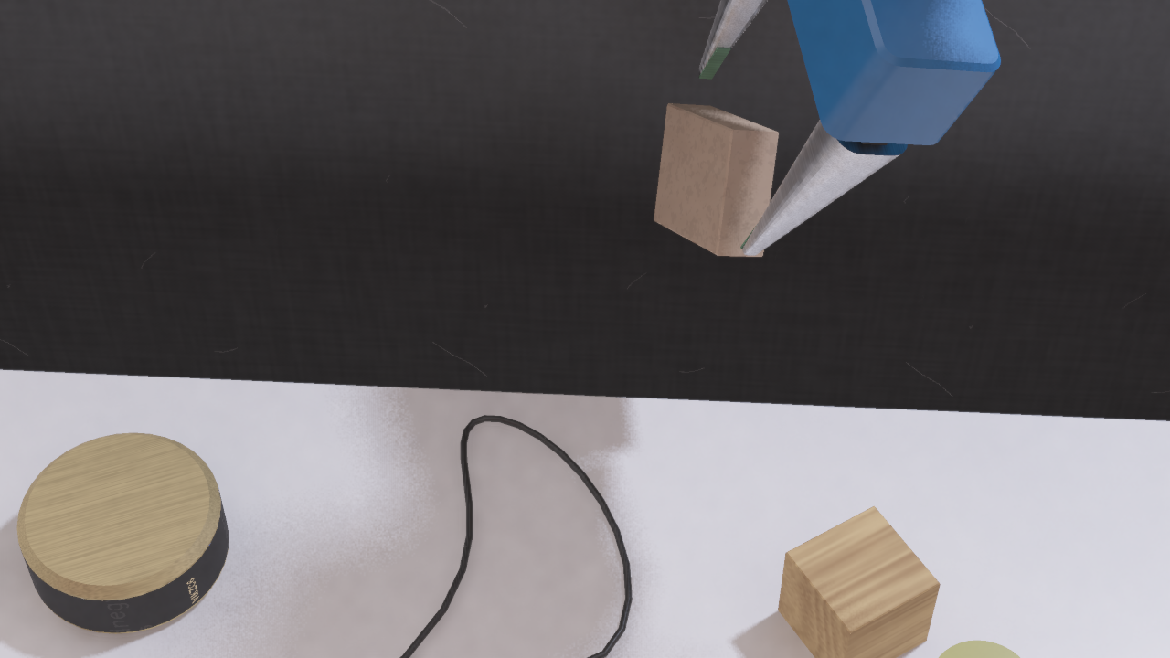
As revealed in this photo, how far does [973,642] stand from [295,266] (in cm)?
54.9

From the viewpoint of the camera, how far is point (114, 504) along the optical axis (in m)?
0.864

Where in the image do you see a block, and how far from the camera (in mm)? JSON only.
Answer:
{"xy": [857, 591], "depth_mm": 825}

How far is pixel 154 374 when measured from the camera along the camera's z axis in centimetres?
113.9

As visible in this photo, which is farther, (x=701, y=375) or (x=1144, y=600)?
(x=701, y=375)

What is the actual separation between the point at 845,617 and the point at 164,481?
0.292 meters

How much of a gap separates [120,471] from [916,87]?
1.245ft

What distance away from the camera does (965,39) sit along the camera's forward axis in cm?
72.0

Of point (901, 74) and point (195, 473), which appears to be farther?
point (195, 473)

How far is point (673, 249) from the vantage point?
1036 mm

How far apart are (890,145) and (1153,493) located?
249 mm

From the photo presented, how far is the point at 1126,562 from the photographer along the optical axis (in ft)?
2.911

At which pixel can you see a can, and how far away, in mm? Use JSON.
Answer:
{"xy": [123, 533], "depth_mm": 855}

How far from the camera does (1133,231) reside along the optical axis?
1007 mm

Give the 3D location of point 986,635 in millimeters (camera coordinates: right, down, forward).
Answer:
(169, 129, 864)

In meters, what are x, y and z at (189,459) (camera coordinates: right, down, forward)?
(-0.169, 0.056, 0.879)

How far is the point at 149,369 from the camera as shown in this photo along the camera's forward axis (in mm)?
1136

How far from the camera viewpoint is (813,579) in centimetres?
82.9

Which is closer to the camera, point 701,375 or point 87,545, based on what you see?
point 87,545
